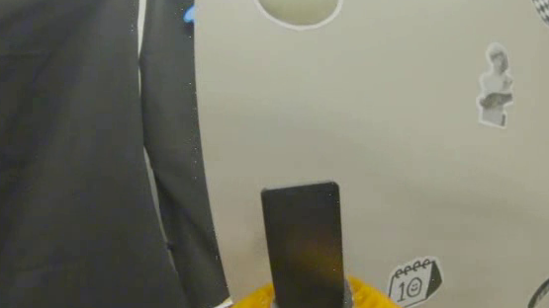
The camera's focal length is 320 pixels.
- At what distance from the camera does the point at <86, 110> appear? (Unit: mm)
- 1016 mm from the camera.
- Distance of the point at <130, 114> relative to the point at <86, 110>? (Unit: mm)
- About 175 mm, straight-line.
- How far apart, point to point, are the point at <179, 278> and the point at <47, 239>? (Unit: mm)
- My estimate is 571 mm.
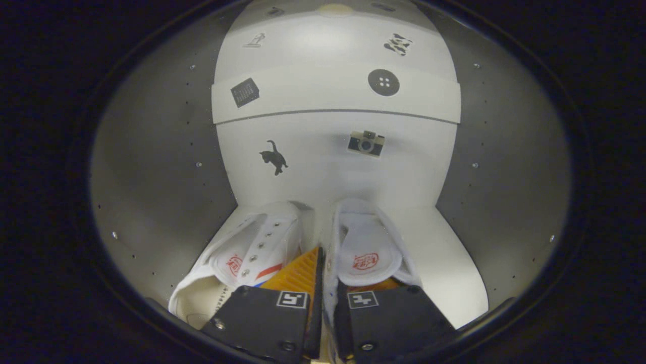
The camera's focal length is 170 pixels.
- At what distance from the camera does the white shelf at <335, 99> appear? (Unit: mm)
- 166 mm from the camera.
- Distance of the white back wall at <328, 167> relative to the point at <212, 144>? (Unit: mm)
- About 172 mm, straight-line.
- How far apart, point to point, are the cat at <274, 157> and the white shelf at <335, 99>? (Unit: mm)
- My estimate is 117 mm.
